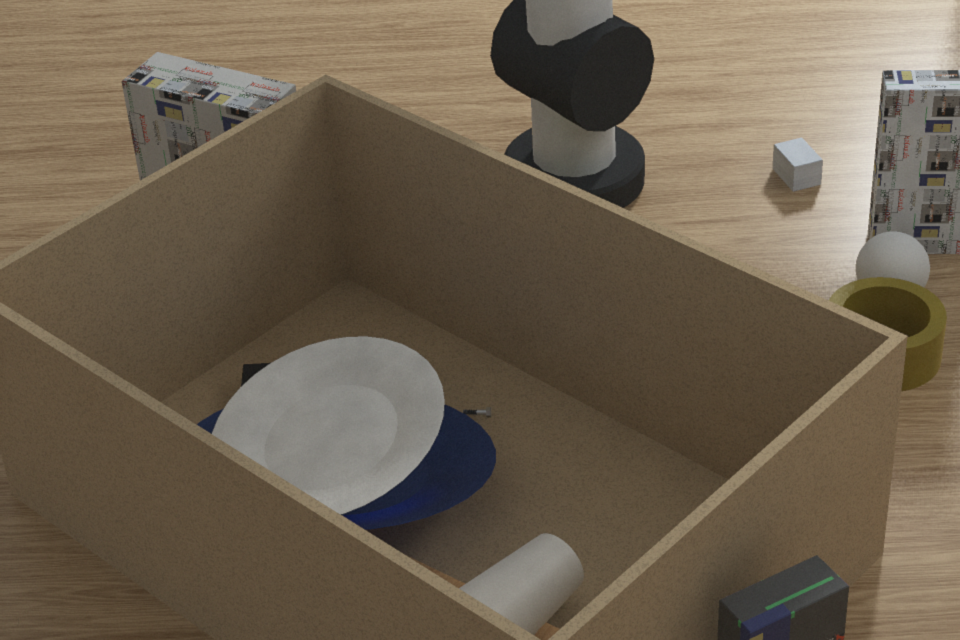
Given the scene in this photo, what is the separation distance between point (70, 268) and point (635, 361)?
0.47 meters

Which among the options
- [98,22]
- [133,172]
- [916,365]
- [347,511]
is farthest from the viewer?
[98,22]

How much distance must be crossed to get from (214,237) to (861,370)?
60.2 centimetres

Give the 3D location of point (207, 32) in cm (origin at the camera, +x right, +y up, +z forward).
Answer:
(-31.5, 33.3, 224.5)

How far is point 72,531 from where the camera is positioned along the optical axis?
5.194ft

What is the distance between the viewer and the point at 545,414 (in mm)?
1679

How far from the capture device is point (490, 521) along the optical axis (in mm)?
1578

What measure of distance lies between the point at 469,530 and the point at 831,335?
0.34m

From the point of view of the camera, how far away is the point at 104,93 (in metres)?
2.15

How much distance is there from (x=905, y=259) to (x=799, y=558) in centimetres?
42.9

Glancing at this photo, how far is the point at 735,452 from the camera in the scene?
1580 millimetres

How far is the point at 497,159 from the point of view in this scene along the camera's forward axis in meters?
1.60

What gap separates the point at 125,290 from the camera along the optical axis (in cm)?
162.9

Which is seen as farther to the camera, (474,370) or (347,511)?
(474,370)

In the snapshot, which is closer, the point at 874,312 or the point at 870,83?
the point at 874,312

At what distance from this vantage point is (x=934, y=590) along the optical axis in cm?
149.8

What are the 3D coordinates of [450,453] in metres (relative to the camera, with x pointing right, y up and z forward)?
(-0.024, -0.109, 1.589)
